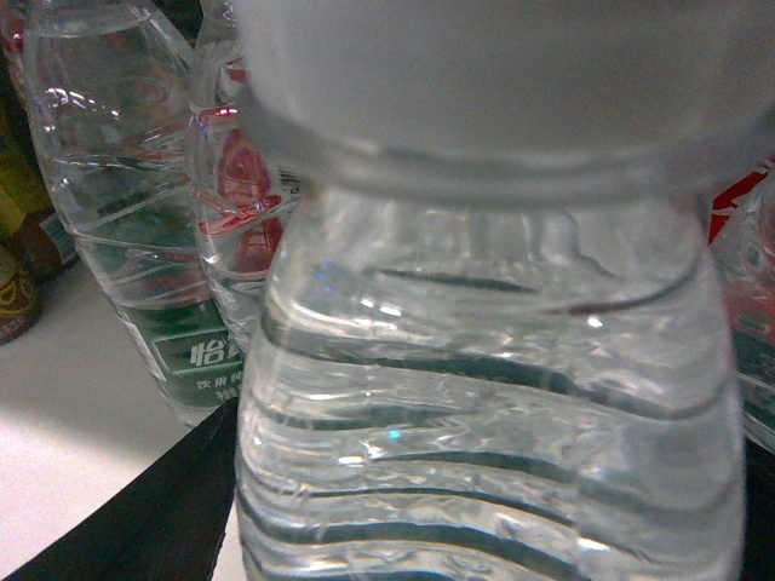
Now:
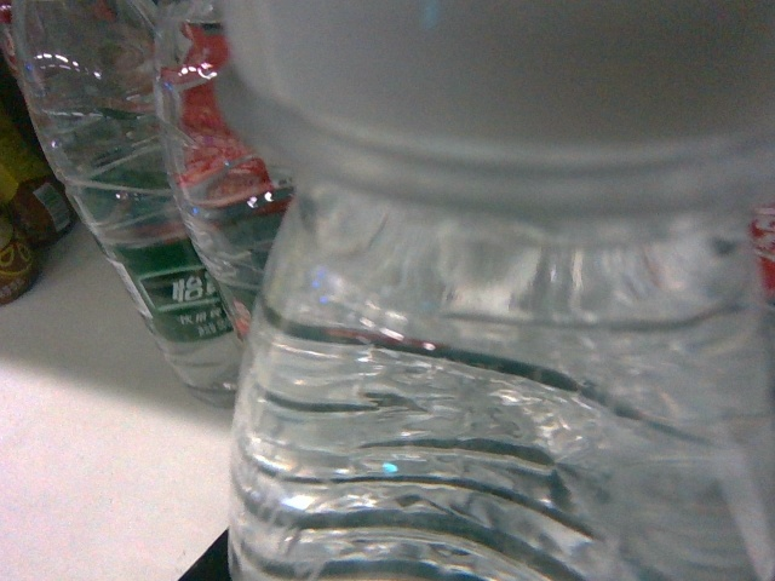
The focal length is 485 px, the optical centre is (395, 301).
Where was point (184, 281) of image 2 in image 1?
[204, 344]
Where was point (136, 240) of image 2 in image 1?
[152, 300]
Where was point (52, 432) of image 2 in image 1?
[48, 496]
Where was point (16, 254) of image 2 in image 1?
[18, 291]
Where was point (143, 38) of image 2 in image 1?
[170, 73]
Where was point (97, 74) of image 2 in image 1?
[115, 112]
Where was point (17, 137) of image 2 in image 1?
[25, 166]
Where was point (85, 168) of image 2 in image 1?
[96, 215]
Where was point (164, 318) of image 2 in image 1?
[179, 382]
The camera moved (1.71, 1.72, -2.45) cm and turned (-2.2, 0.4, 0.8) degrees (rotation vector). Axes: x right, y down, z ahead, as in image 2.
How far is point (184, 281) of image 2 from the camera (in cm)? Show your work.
Match in image 1: (204, 344)
Lens distortion: small
Corrected for the turn = (204, 344) rotated by (2.2, -0.4, -0.8) degrees = (201, 328)
Disparity in y = 328 - 281 = 47 px
Pixels from centre = 328 - 301 = 27 px
Depth = (focal length * move down - pixels from centre * move ahead) / disparity = (485 * 1.72 - 27 * (-2.45)) / 47 = (834.2 - (-66.15)) / 47 = 900.35 / 47 = 19.2 cm
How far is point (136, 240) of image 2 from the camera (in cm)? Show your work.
Match in image 1: (152, 300)
Lens distortion: small
Corrected for the turn = (152, 300) rotated by (2.2, -0.4, -0.8) degrees = (147, 285)
Disparity in y = 285 - 240 = 45 px
Pixels from centre = 285 - 301 = -16 px
Depth = (focal length * move down - pixels from centre * move ahead) / disparity = (485 * 1.72 - (-16) * (-2.45)) / 45 = (834.2 - 39.2) / 45 = 795 / 45 = 17.7 cm
